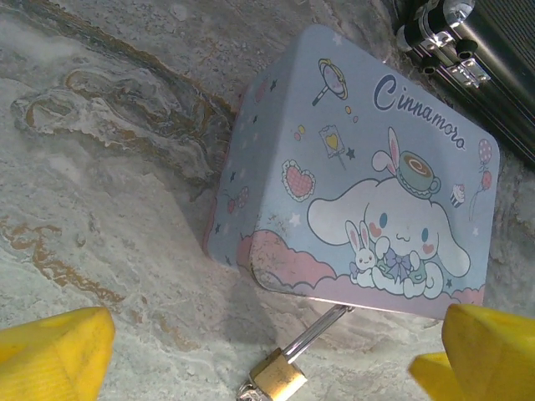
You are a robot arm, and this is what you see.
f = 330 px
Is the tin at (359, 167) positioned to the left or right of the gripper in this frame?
right

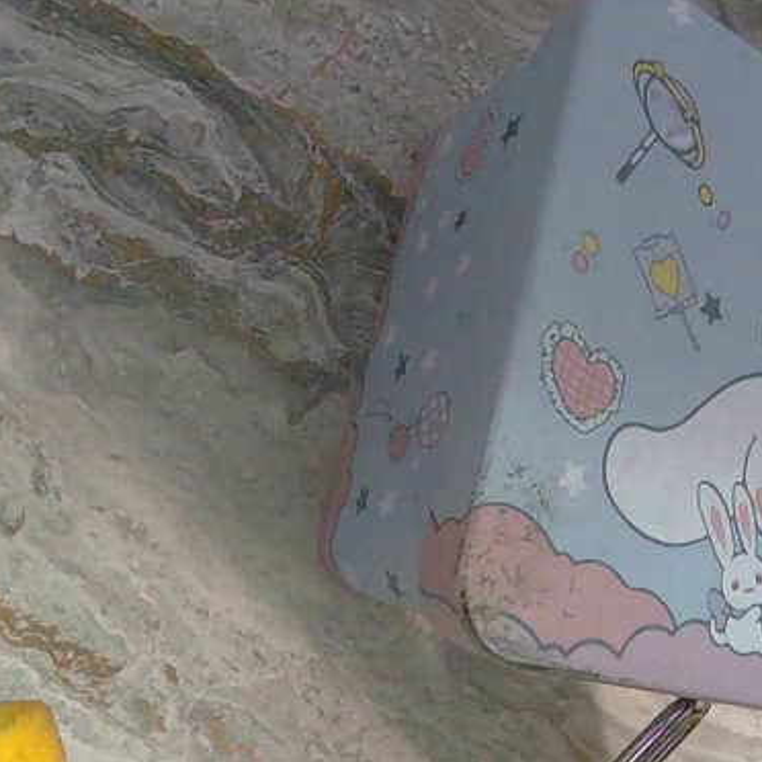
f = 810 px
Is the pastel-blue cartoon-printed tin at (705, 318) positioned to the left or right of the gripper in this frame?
right

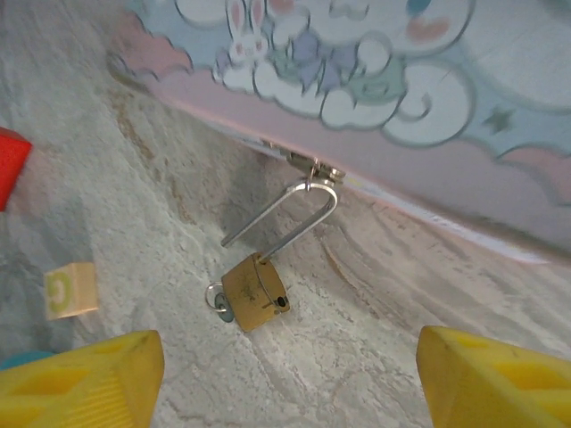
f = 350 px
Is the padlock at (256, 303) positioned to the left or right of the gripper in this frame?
left

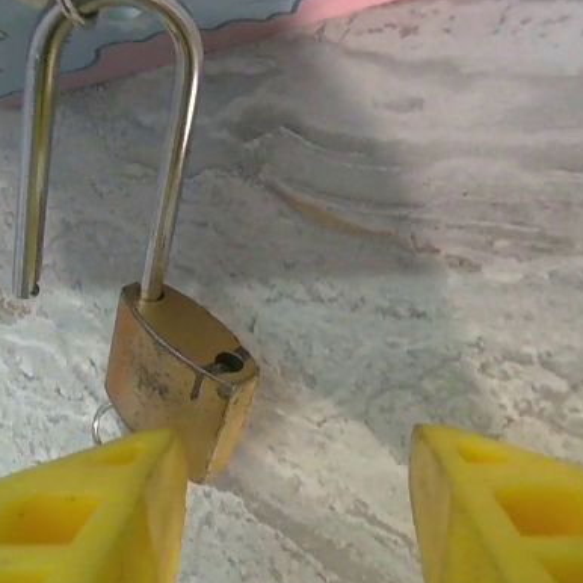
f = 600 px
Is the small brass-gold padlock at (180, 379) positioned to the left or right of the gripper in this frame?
left

